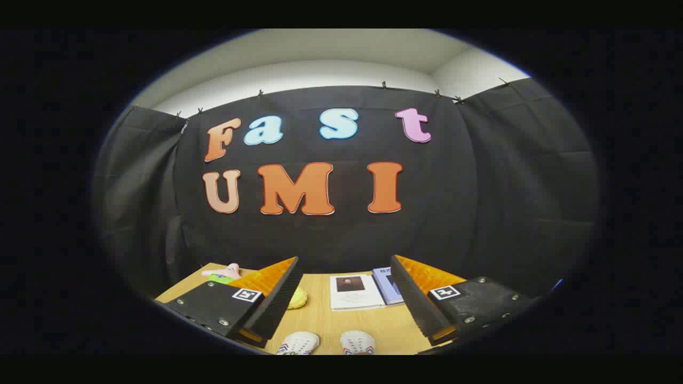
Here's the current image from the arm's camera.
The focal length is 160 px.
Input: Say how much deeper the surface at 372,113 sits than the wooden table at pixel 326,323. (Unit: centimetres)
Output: 30.1
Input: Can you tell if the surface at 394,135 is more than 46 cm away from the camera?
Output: yep
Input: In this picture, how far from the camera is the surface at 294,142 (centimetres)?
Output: 69.1
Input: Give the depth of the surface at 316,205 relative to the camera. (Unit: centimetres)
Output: 70.3
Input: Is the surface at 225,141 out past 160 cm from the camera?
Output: nope
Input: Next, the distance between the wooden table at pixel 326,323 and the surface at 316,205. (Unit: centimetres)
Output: 48.5
